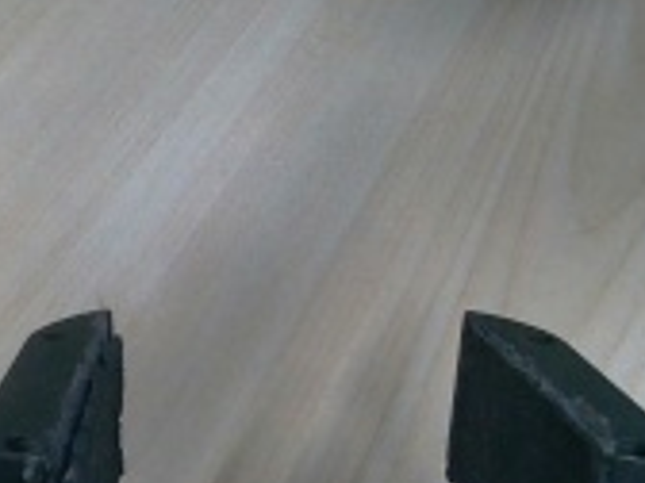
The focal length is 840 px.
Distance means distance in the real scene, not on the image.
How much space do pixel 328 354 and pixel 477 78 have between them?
0.07 m

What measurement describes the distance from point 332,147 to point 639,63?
0.07 meters

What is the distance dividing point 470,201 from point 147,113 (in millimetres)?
66

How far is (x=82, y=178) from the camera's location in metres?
0.16

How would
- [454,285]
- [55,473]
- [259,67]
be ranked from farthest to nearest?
[259,67], [454,285], [55,473]

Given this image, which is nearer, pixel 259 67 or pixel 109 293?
pixel 109 293

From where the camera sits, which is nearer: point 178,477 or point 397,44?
point 178,477

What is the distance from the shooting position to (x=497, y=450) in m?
0.09

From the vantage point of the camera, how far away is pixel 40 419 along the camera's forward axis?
7.3 centimetres

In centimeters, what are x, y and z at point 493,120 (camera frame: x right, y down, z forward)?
(3.3, -2.3, 17.3)

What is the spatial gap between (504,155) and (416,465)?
65 millimetres

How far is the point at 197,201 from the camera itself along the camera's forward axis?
158 mm

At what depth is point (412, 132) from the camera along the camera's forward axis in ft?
0.56

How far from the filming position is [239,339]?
14.4 cm

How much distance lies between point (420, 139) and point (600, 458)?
0.10m

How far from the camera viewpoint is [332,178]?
16.3 centimetres

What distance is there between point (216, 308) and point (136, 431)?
26mm

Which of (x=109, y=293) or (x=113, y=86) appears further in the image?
(x=113, y=86)

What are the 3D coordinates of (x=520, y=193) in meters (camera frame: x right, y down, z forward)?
(0.036, -0.009, 0.164)

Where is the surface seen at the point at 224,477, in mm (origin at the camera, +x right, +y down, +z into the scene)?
(-16, 38, 131)

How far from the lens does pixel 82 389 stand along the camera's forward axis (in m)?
0.08

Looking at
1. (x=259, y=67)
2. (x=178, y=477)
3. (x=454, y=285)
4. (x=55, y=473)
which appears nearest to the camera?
(x=55, y=473)

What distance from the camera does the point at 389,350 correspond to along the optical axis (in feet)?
0.47
